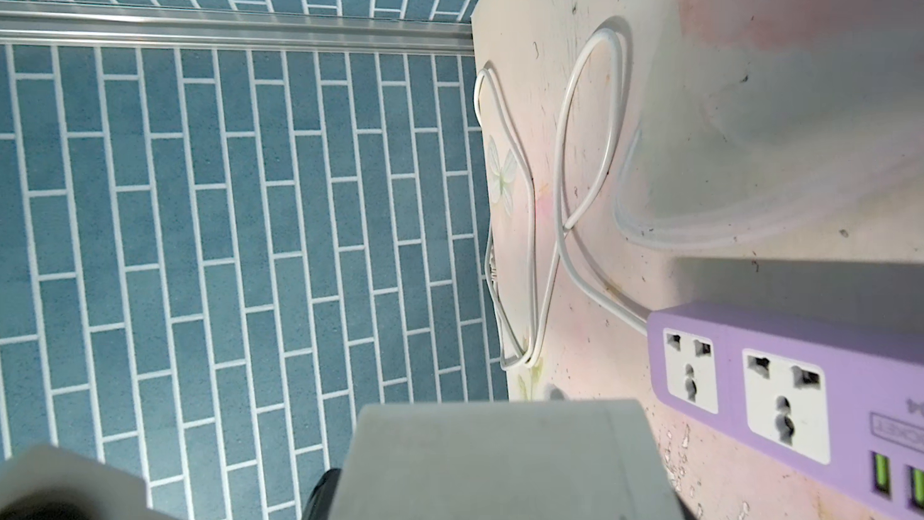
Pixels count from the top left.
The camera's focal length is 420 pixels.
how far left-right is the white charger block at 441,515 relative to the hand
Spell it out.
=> one centimetre to the left
